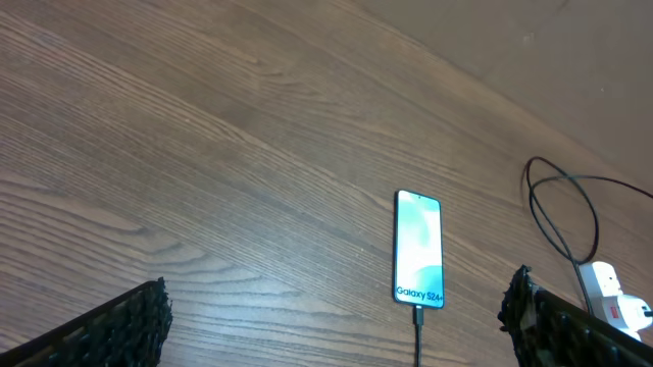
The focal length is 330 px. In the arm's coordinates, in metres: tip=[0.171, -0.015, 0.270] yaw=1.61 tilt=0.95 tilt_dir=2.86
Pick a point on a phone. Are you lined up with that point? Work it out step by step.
Phone: at (418, 210)
Spot straight below the gripper: (211, 323)
Offset right in the picture ≈ 0.263 m
Offset up in the picture ≈ 0.155 m
Picture right, in the arm's axes = (cos(yaw), sin(yaw)) = (cos(1.61), sin(1.61)) = (-0.039, 0.999)
Picture up, in the arm's axes = (-sin(yaw), cos(yaw)) = (-0.999, -0.039)
Move = offset right × picture right + offset up × picture up = 0.263 × (-0.039, 0.999) + 0.155 × (-0.999, -0.039) = (-0.165, 0.257) m
Goal = tip + move = (0.171, -0.015) + (-0.165, 0.257) = (0.006, 0.242) m
Length of the move = √((-0.165)² + 0.257²) = 0.305 m
Lined up (within 0.02 m)? 0.305 ≥ 0.02, so no
